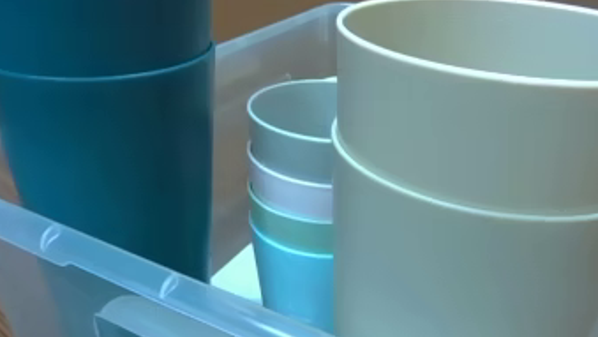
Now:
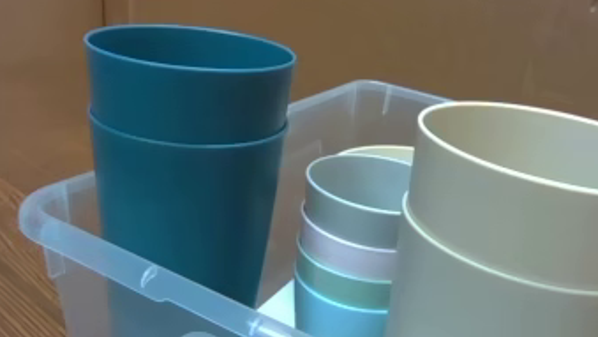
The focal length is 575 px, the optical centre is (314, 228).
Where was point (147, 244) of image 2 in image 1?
[63, 200]
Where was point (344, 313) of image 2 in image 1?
[301, 260]
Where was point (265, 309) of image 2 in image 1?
[238, 261]
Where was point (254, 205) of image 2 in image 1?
[180, 145]
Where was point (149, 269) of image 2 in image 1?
[49, 229]
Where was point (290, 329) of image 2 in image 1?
[204, 289]
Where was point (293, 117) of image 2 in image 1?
[252, 47]
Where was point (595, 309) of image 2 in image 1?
[566, 239]
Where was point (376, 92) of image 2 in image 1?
hidden
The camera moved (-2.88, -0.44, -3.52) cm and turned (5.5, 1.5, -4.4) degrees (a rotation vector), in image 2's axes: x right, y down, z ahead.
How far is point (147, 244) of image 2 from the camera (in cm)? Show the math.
Same point in image 1: (63, 200)
Lens distortion: small
Corrected for the turn = (63, 200) rotated by (-5.5, -1.5, 4.4) degrees = (46, 235)
Parallax in x = 46 − 147 = -101 px
Pixels from centre = 46 − 314 = -268 px
Depth = (focal length × move right − pixels from centre × move ahead) ÷ parallax = (575 × (-2.88) − (-268) × (-3.52)) ÷ (-101) = (-1656 − 943.36) ÷ (-101) = -2599.36 ÷ (-101) = 25.7 cm
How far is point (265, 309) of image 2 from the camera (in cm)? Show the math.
Same point in image 1: (238, 261)
Lens distortion: small
Corrected for the turn = (238, 261) rotated by (-5.5, -1.5, 4.4) degrees = (217, 310)
Parallax in x = 217 − 265 = -48 px
Pixels from centre = 217 − 314 = -97 px
Depth = (focal length × move right − pixels from centre × move ahead) ÷ parallax = (575 × (-2.88) − (-97) × (-3.52)) ÷ (-48) = (-1656 − 341.44) ÷ (-48) = -1997.44 ÷ (-48) = 41.6 cm
